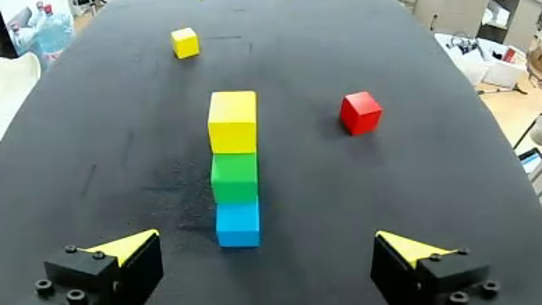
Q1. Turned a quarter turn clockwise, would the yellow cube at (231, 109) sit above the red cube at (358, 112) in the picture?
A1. Yes

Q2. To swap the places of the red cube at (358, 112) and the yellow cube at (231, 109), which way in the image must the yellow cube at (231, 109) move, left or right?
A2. Right

